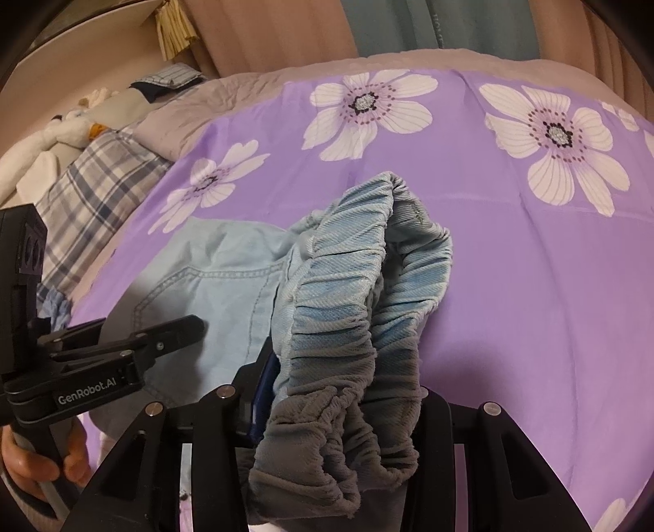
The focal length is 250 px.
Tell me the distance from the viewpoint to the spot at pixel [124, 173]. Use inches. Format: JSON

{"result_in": 19.5}

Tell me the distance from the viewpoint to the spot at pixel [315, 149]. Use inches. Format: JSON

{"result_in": 13.4}

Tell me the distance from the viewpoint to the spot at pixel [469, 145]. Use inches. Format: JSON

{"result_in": 8.2}

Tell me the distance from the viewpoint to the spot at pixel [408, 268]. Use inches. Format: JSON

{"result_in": 4.2}

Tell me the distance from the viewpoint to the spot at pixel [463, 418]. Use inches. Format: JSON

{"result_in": 2.7}

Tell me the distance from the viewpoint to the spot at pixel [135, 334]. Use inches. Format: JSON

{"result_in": 4.4}

